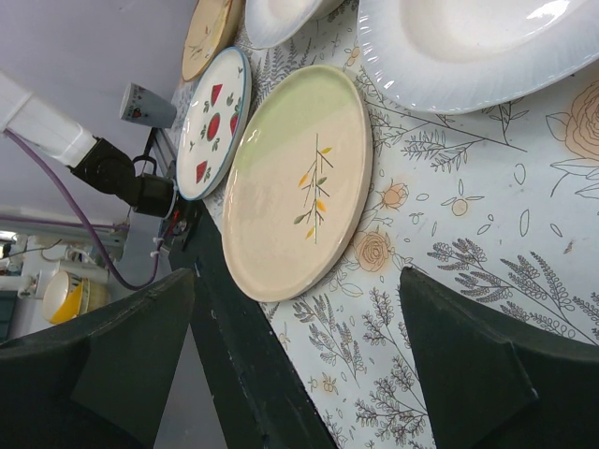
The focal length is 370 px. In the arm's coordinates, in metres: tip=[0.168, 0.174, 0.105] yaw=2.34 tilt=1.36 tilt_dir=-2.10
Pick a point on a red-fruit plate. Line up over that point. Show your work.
Red-fruit plate: at (219, 107)
Spot straight below the gripper: (430, 299)
Offset right in the image ≈ -0.273 m
Offset up in the image ≈ 0.292 m
Image right, in the arm's axes = (cos(yaw), sin(yaw)) = (cos(2.34), sin(2.34)) = (-0.696, 0.718)
Image up, in the arm's axes = (-sin(yaw), cos(yaw)) = (-0.718, -0.696)
Move = offset right * image right + offset up * image up = -0.273 * (-0.696, 0.718) + 0.292 * (-0.718, -0.696) = (-0.020, -0.399) m
New position = tip + move = (0.168, 0.174) + (-0.020, -0.399) = (0.148, -0.225) m
Distance to move = sqrt((-0.020)^2 + (-0.399)^2) = 0.400 m
Already lined up (within 0.02 m)? 0.400 >= 0.02, so no
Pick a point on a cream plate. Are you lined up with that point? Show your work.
Cream plate: at (302, 164)
Spot straight below the gripper: (430, 299)
Offset right in the image ≈ -0.099 m
Offset up in the image ≈ 0.126 m
Image right, in the arm's axes = (cos(yaw), sin(yaw)) = (cos(2.34), sin(2.34)) = (-0.696, 0.718)
Image up, in the arm's axes = (-sin(yaw), cos(yaw)) = (-0.718, -0.696)
Move = offset right * image right + offset up * image up = -0.099 * (-0.696, 0.718) + 0.126 * (-0.718, -0.696) = (-0.022, -0.159) m
New position = tip + move = (0.168, 0.174) + (-0.022, -0.159) = (0.146, 0.015) m
Distance to move = sqrt((-0.022)^2 + (-0.159)^2) = 0.161 m
Lined up (within 0.02 m)? 0.161 >= 0.02, so no
